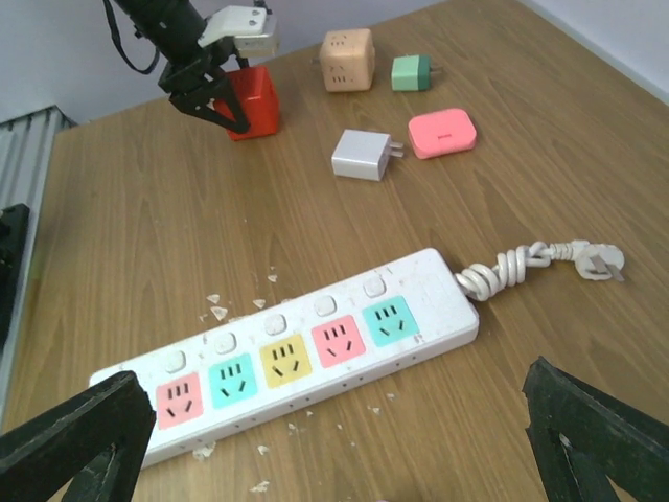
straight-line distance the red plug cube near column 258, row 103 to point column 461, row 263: 0.288 m.
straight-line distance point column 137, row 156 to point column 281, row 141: 0.196 m.
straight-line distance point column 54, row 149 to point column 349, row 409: 0.556 m.
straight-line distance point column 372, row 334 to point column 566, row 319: 0.153 m.
